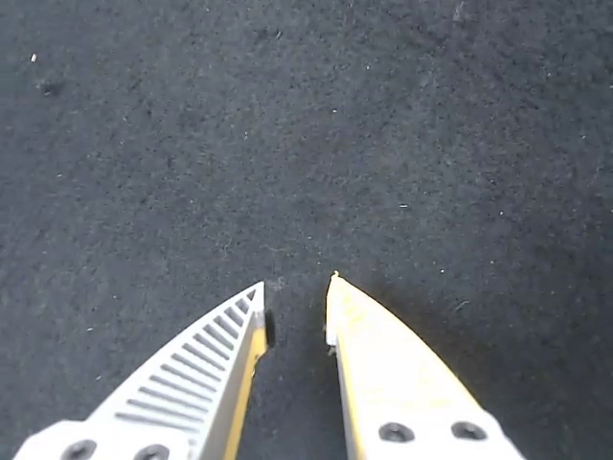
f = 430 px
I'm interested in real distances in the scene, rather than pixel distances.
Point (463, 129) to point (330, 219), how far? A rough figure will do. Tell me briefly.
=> Somewhere around 58 mm.
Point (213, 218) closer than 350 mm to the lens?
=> yes
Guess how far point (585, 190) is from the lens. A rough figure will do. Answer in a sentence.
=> Point (585, 190) sits about 151 mm away.
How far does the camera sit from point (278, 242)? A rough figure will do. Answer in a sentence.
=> I'd say 153 mm.
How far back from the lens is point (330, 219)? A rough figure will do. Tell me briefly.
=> Around 154 mm.
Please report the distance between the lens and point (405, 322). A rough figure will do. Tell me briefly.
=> About 146 mm.
